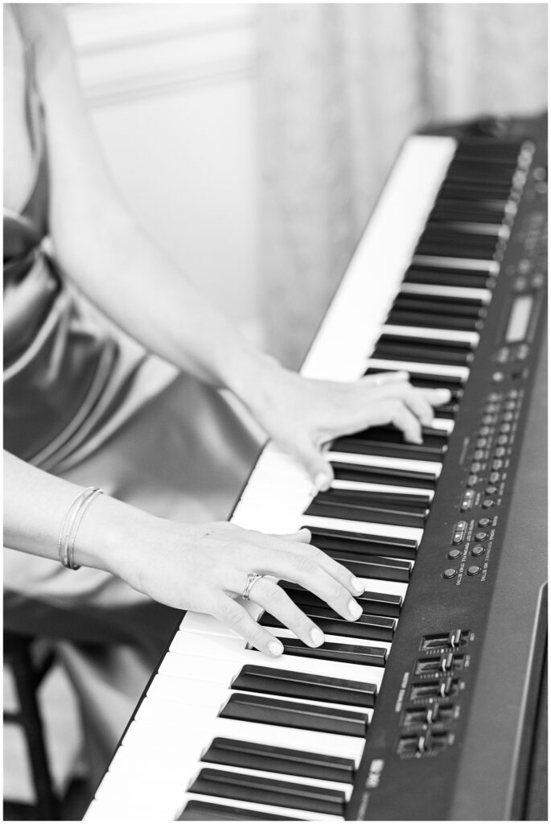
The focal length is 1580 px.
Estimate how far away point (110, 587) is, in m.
1.174
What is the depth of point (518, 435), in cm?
113.8
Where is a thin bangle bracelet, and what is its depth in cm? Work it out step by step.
Position in the image: (77, 525)
Edge pixels: (69, 569), (93, 487)
Size in pixels = sqrt((93 - 69)^2 + (569 - 487)^2) = 85 px
Physical size ≈ 5.8 cm
Distance from the camera = focal length * physical size / size in pixels = 1580 * 5.8 / 85 = 107.8 cm
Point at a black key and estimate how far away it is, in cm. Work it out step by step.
Position in the image: (280, 759)
Edge pixels: (207, 749), (354, 767)
Size in pixels = sqrt((354 - 207)^2 + (767 - 749)^2) = 148 px
Physical size ≈ 8.7 cm
Distance from the camera = focal length * physical size / size in pixels = 1580 * 8.7 / 148 = 92.9 cm
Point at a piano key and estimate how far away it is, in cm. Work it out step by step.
Position in the image: (228, 729)
Edge pixels: (125, 734), (363, 743)
Size in pixels = sqrt((363 - 125)^2 + (743 - 734)^2) = 238 px
Physical size ≈ 14.2 cm
Distance from the camera = focal length * physical size / size in pixels = 1580 * 14.2 / 238 = 94.3 cm
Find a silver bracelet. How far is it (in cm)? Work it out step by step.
Position in the image: (73, 525)
Edge pixels: (63, 564), (87, 487)
Size in pixels = sqrt((87 - 63)^2 + (564 - 487)^2) = 81 px
Physical size ≈ 5.5 cm
Distance from the camera = focal length * physical size / size in pixels = 1580 * 5.5 / 81 = 107.3 cm
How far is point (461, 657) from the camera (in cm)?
95.6
